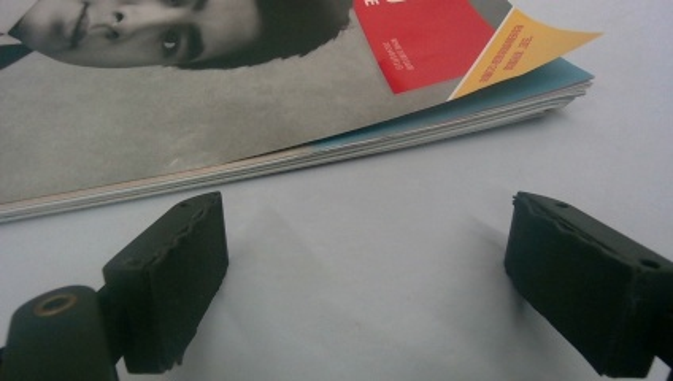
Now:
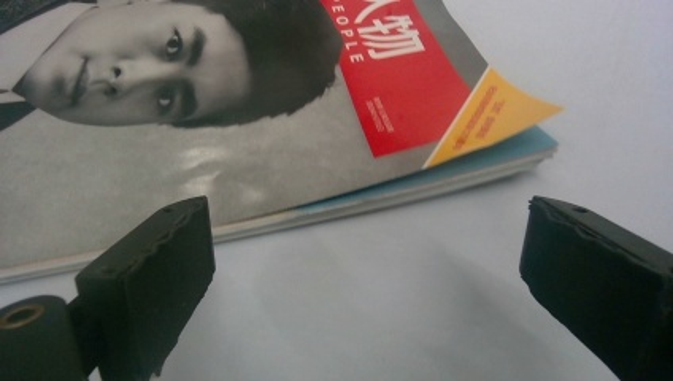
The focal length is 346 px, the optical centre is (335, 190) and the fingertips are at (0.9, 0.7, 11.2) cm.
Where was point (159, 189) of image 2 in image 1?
[165, 128]
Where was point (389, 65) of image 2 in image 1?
[407, 9]
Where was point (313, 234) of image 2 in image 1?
[330, 174]
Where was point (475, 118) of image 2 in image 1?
[501, 53]
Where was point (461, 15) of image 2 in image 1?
out of view
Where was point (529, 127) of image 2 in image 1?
[559, 62]
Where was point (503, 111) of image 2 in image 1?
[532, 46]
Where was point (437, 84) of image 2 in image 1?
[458, 24]
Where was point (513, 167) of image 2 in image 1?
[542, 104]
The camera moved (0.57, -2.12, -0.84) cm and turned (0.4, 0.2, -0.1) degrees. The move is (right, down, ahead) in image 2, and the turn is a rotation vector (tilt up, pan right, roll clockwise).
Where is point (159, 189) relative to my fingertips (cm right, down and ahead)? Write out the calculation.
Match in image 1: (165, 128)
Lens distortion: small
With the camera's turn undone = (165, 128) rotated by (-0.4, -0.2, 0.1) degrees = (164, 130)
Shift in y = 130 - 189 = -59 px
Pixels from centre = 130 - 190 = -60 px
Depth = (focal length × move down - pixels from centre × move ahead) / shift = (346 × (-2.12) - (-60) × (-0.84)) / (-59) = (-733.52 - 50.4) / (-59) = -783.92 / (-59) = 13.3 cm
Right of the camera = (x - centre x) × depth / focal length = (159 - 335) × 13.3 / 346 = -6.8 cm
Down from the camera = (y - centre y) × depth / focal length = (189 - 190) × 13.3 / 346 = 0.0 cm
Offset = (right, down, depth) - fingertips = (-6.8, 0.0, 13.3) - (0.9, 0.7, 11.2) = (-7.7, -0.7, 2.1) cm
If I closed now, would that point be between the fingertips? no
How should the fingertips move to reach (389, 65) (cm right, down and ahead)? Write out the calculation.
Match in image 1: (407, 9)
Lens distortion: small
With the camera's turn undone = (407, 9) rotated by (-0.4, -0.2, 0.1) degrees = (406, 12)
Shift in y = 12 - 65 = -53 px
Pixels from centre = 12 - 190 = -178 px
Depth = (focal length × move down - pixels from centre × move ahead) / shift = (346 × (-2.12) - (-178) × (-0.84)) / (-53) = (-733.52 - 149.52) / (-53) = -883.04 / (-53) = 16.7 cm
Right of the camera = (x - centre x) × depth / focal length = (389 - 335) × 16.7 / 346 = 2.6 cm
Down from the camera = (y - centre y) × depth / focal length = (65 - 190) × 16.7 / 346 = -6.0 cm
Offset = (right, down, depth) - fingertips = (2.6, -6.0, 16.7) - (0.9, 0.7, 11.2) = (1.7, -6.7, 5.5) cm
If I closed now, would that point be between the fingertips? no
